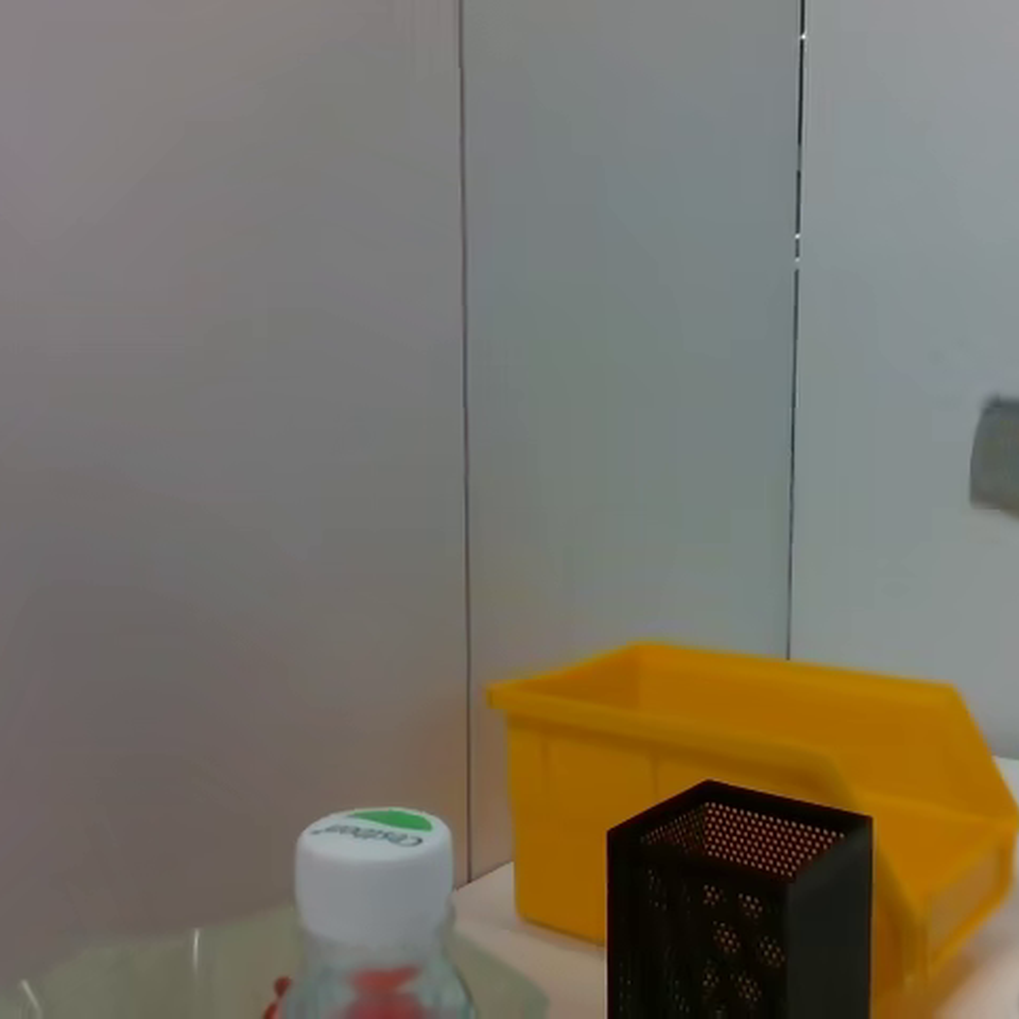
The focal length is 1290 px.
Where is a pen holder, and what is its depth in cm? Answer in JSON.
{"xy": [739, 913], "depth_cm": 42.8}
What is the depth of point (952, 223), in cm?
92.9
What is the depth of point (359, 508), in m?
0.59
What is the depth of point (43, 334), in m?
0.45
